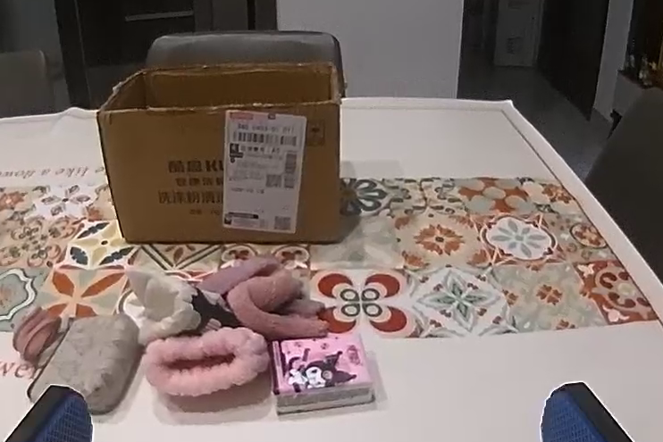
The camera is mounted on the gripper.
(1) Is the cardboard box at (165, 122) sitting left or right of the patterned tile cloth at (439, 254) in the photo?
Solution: left
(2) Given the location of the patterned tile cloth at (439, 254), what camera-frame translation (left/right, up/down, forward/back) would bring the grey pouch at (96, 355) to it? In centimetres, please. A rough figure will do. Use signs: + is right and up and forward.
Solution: 30, 7, 15
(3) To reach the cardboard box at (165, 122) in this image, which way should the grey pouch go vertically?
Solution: up
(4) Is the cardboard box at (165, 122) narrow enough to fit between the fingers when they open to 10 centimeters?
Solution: No.
